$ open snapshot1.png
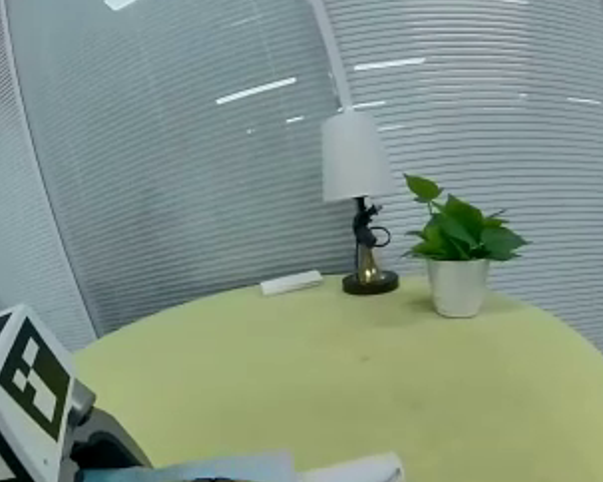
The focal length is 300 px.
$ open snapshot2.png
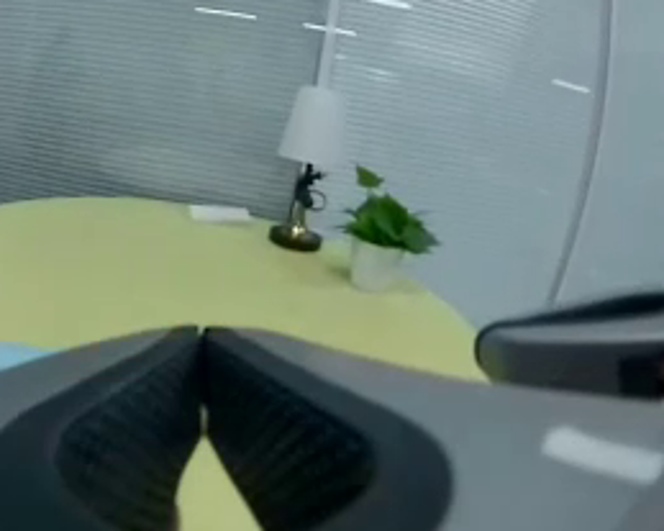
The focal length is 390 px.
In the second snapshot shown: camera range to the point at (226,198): 1.109 metres
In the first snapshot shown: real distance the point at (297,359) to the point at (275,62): 0.825 metres
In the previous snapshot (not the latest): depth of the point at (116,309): 0.978 metres
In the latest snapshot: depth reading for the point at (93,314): 0.462 metres
